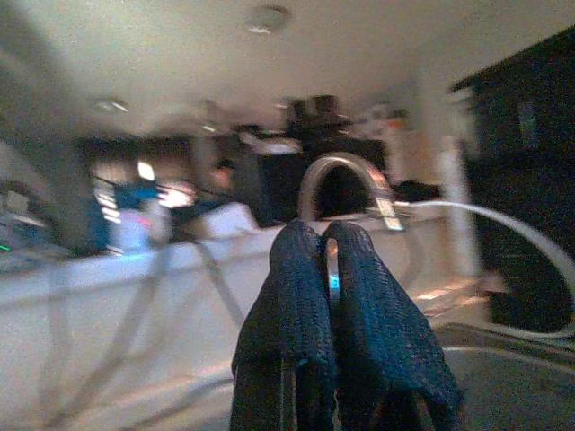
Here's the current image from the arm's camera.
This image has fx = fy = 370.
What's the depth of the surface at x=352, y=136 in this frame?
about 35.2 in
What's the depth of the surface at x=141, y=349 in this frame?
about 19.7 in
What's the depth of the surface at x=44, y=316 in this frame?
about 18.0 in
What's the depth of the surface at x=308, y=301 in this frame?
about 2.6 in
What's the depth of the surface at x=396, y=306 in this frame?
about 2.6 in
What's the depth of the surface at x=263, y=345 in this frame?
about 2.4 in
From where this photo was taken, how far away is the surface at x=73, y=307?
about 18.6 in
